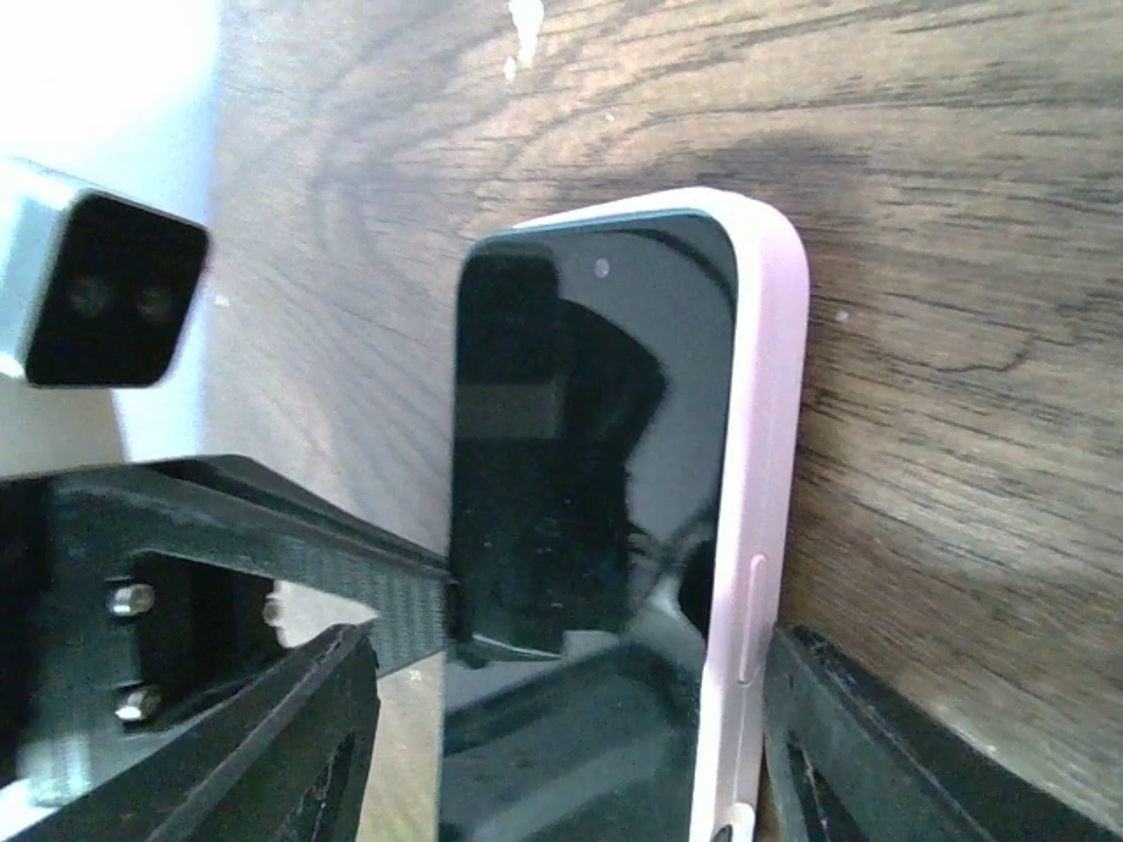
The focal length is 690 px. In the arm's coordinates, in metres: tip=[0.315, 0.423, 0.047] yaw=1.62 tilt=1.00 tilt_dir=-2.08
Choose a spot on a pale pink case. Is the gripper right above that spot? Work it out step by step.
Pale pink case: pixel (769, 334)
Going straight down, the gripper lands at: (629, 652)
Error right in the picture ≈ 0.023 m
Error up in the picture ≈ 0.045 m
Picture right, in the arm's axes = (cos(yaw), sin(yaw)) = (cos(1.62), sin(1.62)) = (-0.049, 0.999)
Picture up, in the arm's axes = (-sin(yaw), cos(yaw)) = (-0.999, -0.049)
Move = error right * picture right + error up * picture up = 0.023 * (-0.049, 0.999) + 0.045 * (-0.999, -0.049) = (-0.046, 0.021) m
Goal = tip + move = (0.315, 0.423) + (-0.046, 0.021) = (0.269, 0.444) m
Distance to move = sqrt((-0.046)^2 + 0.021^2) = 0.051 m
Lined up (within 0.02 m)? 0.051 >= 0.02, so no
